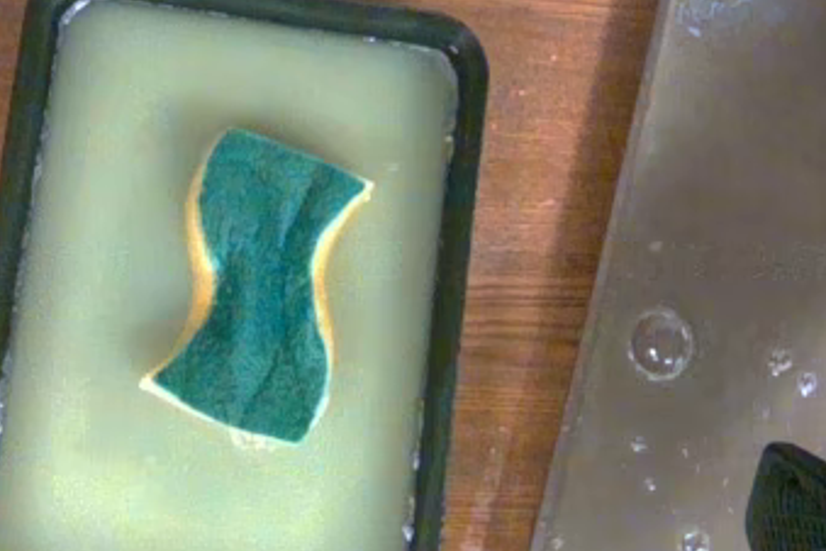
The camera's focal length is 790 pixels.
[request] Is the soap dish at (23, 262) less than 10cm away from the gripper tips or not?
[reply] no
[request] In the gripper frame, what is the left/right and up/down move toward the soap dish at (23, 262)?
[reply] left: 14.5cm / down: 9.3cm
